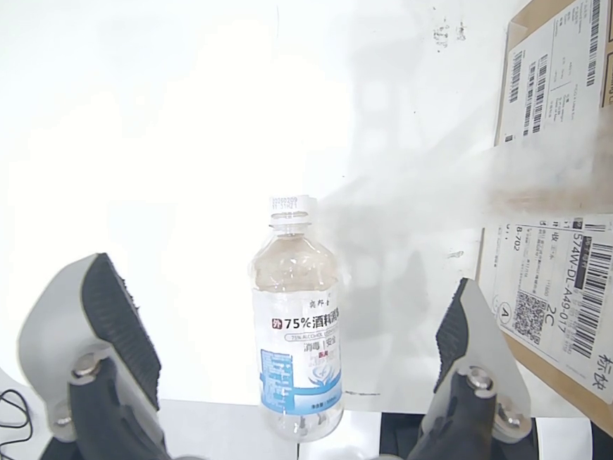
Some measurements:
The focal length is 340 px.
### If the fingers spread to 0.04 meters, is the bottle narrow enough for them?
no

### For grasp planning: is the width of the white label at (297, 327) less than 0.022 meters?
no

